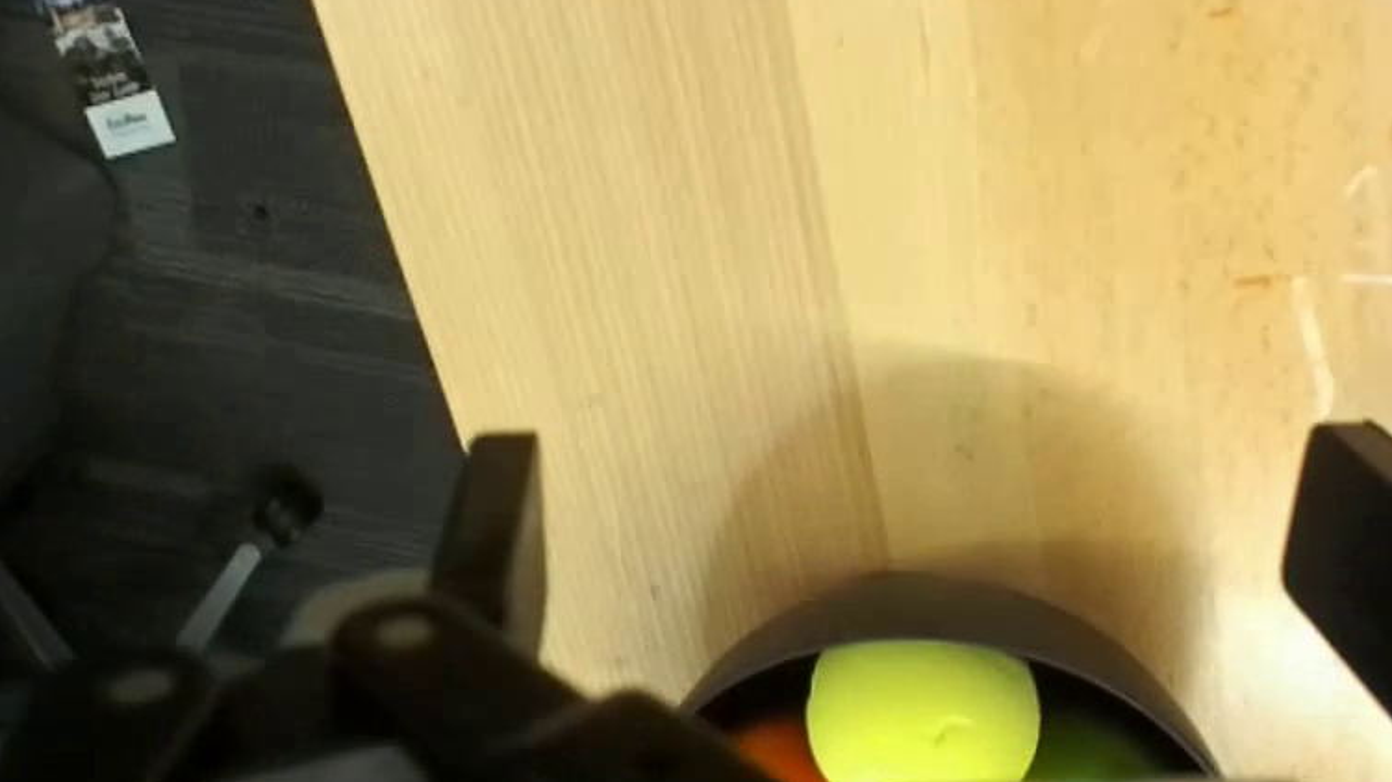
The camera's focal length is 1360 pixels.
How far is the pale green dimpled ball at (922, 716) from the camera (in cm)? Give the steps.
Real size: about 5.9 cm
Opposite edges: (808, 735), (1037, 697)
Size in pixels = sqrt((1037 - 808)^2 + (735 - 697)^2) = 232 px
Distance = focal length * real size / size in pixels = 1360 * 5.9 / 232 = 34.6 cm
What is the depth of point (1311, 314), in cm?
34.3
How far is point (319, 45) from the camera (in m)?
1.29
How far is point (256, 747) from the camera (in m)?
0.10
